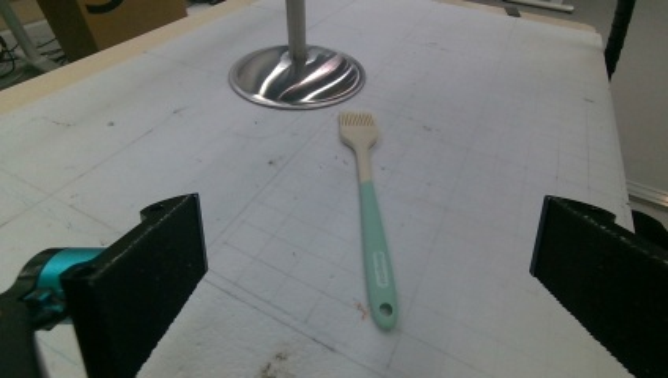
* **true distance the spot at pixel x=366, y=259 to the spot at pixel x=385, y=185:** 0.07m
* **camera depth of the gridded mat near x=490, y=142:** 0.30m
* **the spot at pixel x=561, y=48 distance to camera:** 0.46m
* **the spot at pixel x=366, y=259 depth from viewpoint:** 0.21m
* **the spot at pixel x=385, y=185 or the spot at pixel x=416, y=311 in front:** The spot at pixel x=416, y=311
